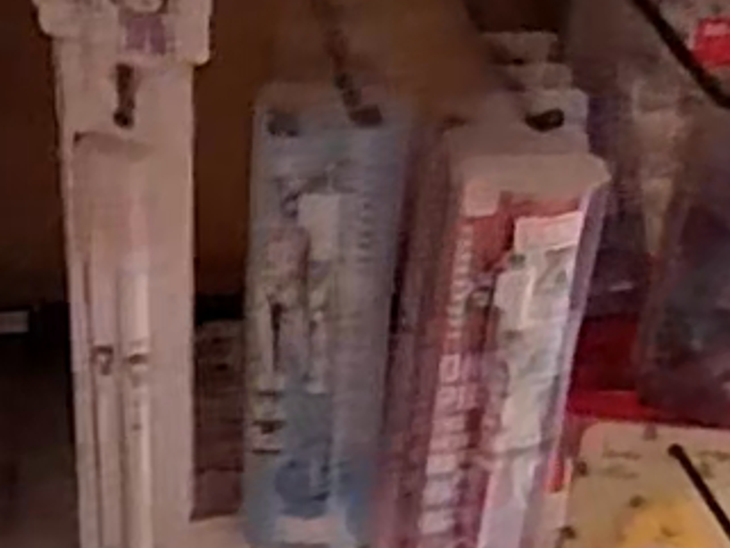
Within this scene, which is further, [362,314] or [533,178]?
[362,314]

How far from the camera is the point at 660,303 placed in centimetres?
56.8

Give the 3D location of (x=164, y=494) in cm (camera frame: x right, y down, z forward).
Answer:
(-6.6, 7.3, 43.3)

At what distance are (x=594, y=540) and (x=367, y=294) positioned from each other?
0.710ft

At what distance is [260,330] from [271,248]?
34 millimetres

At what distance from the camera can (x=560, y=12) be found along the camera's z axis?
582mm

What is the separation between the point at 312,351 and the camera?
0.437 meters

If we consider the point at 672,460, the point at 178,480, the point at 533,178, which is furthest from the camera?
the point at 672,460

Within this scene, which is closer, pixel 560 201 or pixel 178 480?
pixel 560 201

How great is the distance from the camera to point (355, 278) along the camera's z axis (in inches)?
16.92

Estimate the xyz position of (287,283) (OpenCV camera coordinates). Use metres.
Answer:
(-0.026, 0.003, 0.429)

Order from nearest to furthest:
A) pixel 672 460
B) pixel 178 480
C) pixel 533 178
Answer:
1. pixel 533 178
2. pixel 178 480
3. pixel 672 460

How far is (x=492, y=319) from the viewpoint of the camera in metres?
0.397

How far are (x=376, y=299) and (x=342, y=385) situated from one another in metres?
0.039

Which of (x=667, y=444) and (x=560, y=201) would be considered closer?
(x=560, y=201)

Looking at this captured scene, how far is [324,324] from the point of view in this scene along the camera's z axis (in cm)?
43.4

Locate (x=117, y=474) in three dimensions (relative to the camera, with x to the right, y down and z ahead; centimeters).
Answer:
(-8.1, 6.5, 42.5)

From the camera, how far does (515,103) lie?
14.99 inches

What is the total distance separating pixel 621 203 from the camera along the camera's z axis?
1.864 feet

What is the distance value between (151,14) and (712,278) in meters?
0.287

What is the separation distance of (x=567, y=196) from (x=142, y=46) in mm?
130

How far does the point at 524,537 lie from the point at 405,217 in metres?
0.128

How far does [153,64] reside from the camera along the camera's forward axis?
1.172 ft
